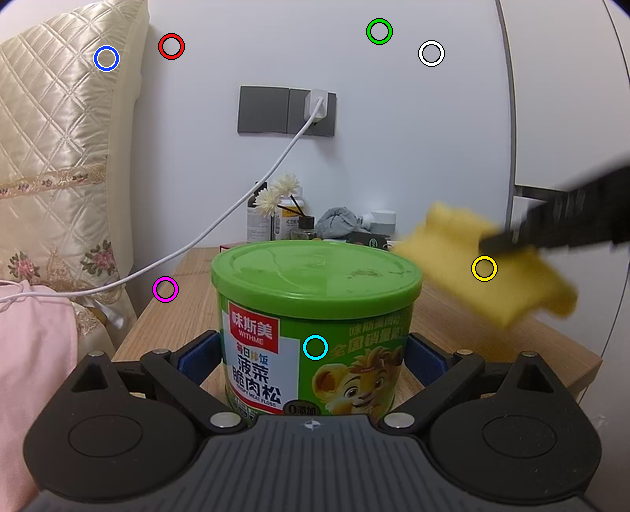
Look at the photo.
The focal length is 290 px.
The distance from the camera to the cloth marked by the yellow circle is 7.5 inches.
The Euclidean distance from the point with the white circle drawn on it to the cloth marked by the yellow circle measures 19.8 inches.
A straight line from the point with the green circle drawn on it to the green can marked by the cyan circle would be 22.7 inches long.
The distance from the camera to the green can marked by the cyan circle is 3.6 inches.
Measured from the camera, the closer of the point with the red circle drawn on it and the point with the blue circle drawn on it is the point with the blue circle drawn on it.
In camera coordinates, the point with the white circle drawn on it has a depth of 17.4 inches.
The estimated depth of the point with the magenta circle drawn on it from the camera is 11.0 inches.
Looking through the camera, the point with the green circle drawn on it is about 16.3 inches away.
